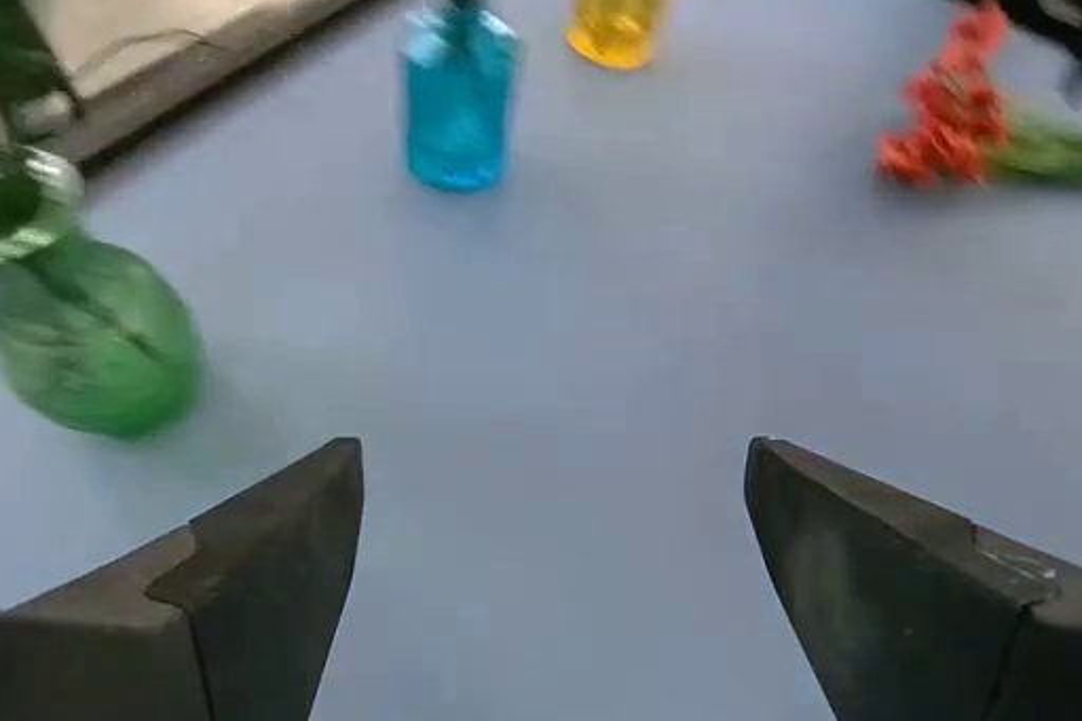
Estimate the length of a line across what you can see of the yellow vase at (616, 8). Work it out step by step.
Physical size ≈ 6.0 cm
Opposite edges: (578, 0), (663, 18)
Apparent size = √((663 − 578)² + (18 − 0)²) = 87 px
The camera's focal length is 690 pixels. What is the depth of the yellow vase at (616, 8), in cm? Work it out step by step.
Distance from the camera = focal length × physical size ÷ apparent size = 690 × 6.0 ÷ 87 = 47.6 cm
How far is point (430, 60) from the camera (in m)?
0.350
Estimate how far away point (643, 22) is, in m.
0.469
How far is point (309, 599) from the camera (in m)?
0.083
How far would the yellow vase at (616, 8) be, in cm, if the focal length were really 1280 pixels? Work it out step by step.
Distance from the camera = focal length × physical size ÷ apparent size = 1280 × 6.0 ÷ 87 = 88.3 cm
